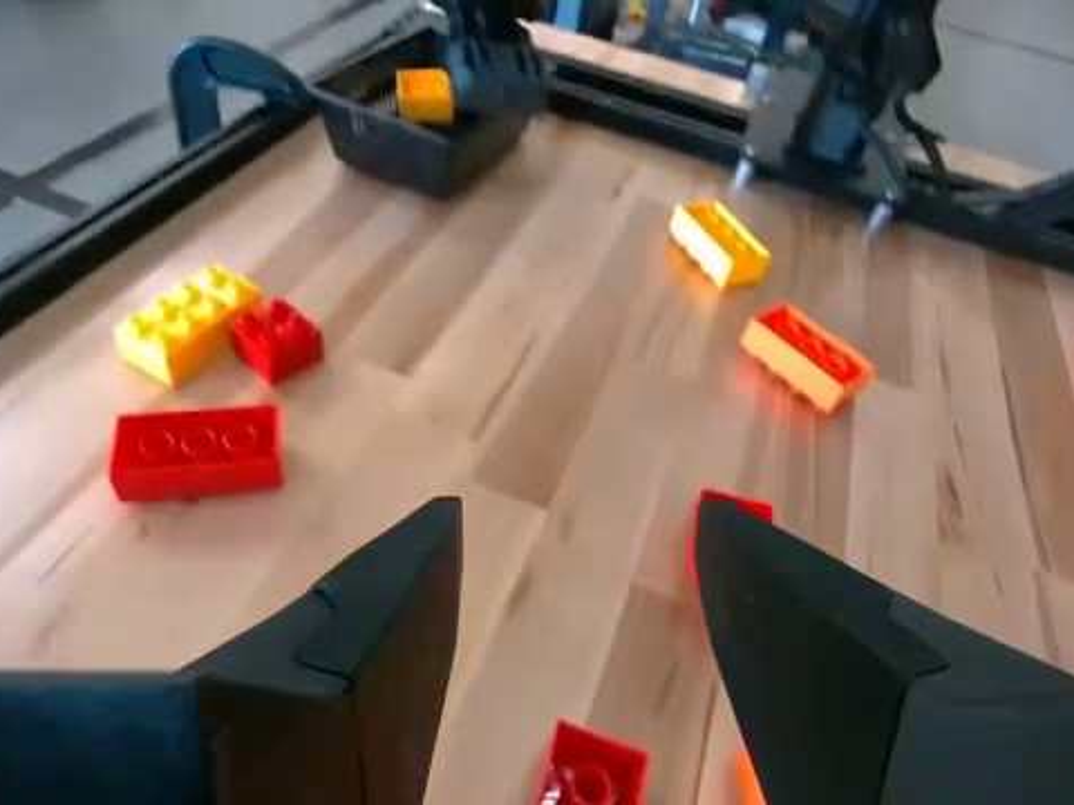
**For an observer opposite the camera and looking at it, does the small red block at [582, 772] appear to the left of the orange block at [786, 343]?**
No

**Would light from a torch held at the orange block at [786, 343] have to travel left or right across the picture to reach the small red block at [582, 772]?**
Left

